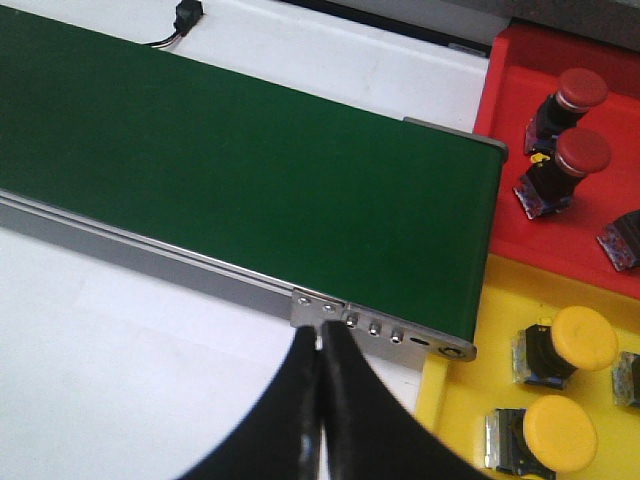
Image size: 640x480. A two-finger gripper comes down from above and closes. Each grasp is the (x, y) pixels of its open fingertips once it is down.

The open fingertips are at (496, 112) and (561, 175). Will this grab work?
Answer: No

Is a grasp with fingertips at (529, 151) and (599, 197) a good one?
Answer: Yes

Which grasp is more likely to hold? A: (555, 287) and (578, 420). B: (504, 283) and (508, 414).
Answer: A

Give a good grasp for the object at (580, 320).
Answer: [[532, 308], [593, 394]]

